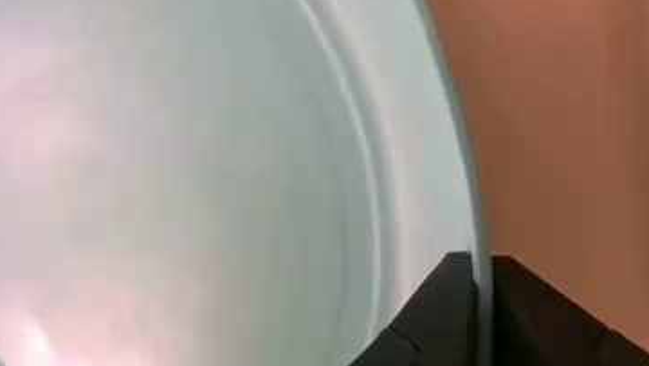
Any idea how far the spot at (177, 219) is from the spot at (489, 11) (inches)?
Roughly 4.1 in.

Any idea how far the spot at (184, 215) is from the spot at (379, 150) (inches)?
Roughly 2.2 in.

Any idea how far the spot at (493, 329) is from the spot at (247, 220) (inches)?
Roughly 3.1 in.

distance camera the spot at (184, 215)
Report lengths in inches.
It's about 6.2 in away.

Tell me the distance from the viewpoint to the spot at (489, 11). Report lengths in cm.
Maybe 16.5 cm.

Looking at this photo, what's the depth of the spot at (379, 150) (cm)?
Approximately 12.8 cm.

